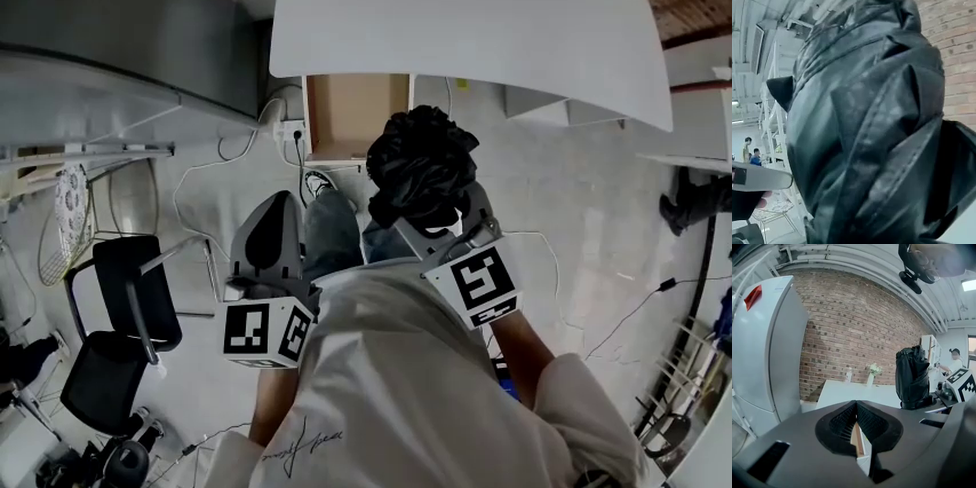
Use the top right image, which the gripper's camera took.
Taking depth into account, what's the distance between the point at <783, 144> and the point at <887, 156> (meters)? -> roughly 1.12 metres
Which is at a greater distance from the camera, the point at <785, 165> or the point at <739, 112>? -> The point at <739, 112> is further.
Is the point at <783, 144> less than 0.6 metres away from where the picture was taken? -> no
